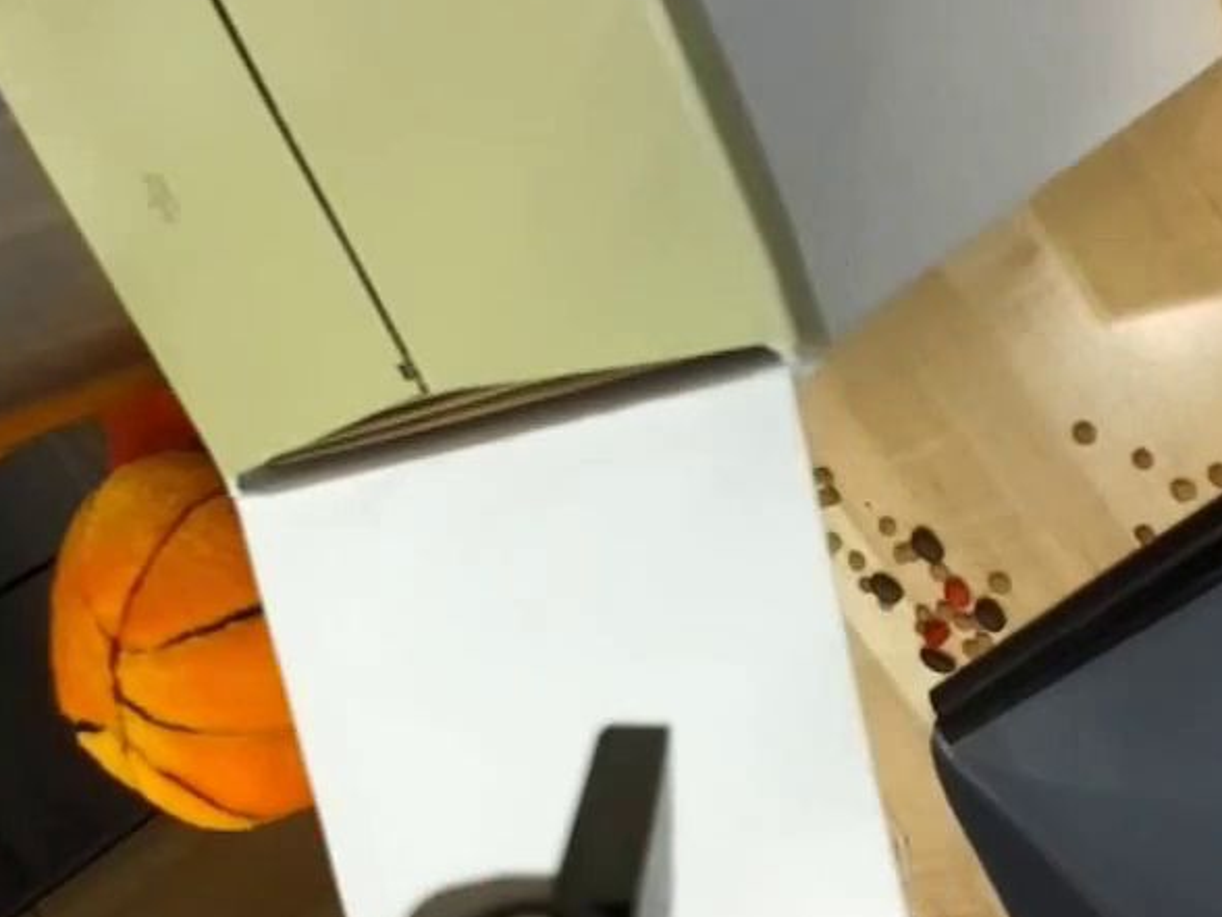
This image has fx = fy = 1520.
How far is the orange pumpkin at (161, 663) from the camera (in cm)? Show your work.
Actual size ≈ 13.6 cm
Edge pixels: (110, 470), (205, 828)
Size in pixels = √((205 - 110)² + (828 - 470)²) = 370 px
Distance from the camera = focal length × actual size / size in pixels = 1520 × 13.6 / 370 = 55.9 cm
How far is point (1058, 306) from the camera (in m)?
0.362
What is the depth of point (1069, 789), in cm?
43.7
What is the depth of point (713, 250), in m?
0.198
